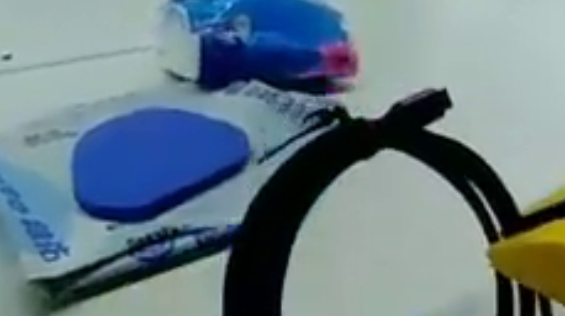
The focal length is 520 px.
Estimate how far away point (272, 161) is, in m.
0.302
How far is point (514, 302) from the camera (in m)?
0.182
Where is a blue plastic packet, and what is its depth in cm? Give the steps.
Position in the image: (277, 35)
Endpoints: (159, 37), (349, 37)
Size in the image = 349 − 159 = 190 px
Physical size ≈ 15.2 cm
Distance = focal length × physical size ÷ size in the image = 520 × 15.2 ÷ 190 = 41.6 cm
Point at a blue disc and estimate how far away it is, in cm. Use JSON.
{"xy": [151, 159], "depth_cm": 27.9}
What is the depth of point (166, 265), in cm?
23.1
